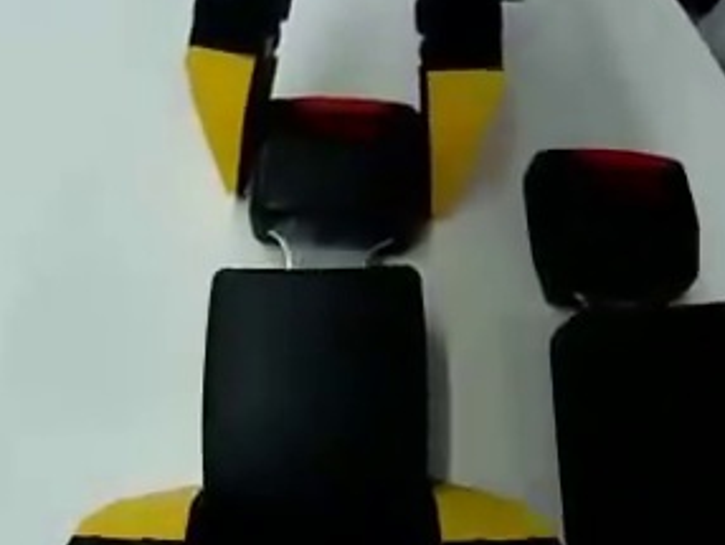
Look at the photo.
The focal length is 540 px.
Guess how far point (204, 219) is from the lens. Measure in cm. ~17.4 cm
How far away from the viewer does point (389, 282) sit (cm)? ~12.9 cm
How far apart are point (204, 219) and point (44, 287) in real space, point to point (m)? ~0.061 m
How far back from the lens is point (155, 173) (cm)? ~18.2 cm
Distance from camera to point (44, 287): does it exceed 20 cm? Nope
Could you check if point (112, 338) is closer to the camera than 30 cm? Yep
